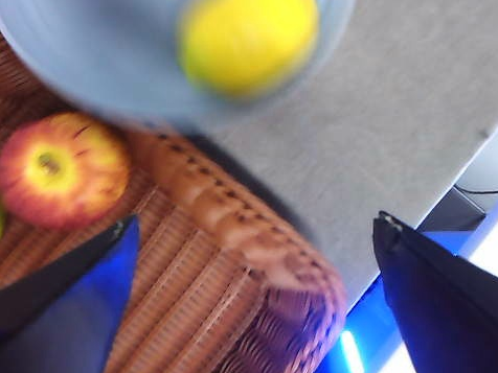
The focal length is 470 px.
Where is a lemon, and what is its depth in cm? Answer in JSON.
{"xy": [248, 28], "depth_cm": 22.6}
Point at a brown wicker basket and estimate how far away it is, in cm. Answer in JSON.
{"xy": [236, 302], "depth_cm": 32.9}
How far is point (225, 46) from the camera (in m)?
0.231
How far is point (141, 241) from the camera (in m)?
0.117
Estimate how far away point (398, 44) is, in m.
0.363
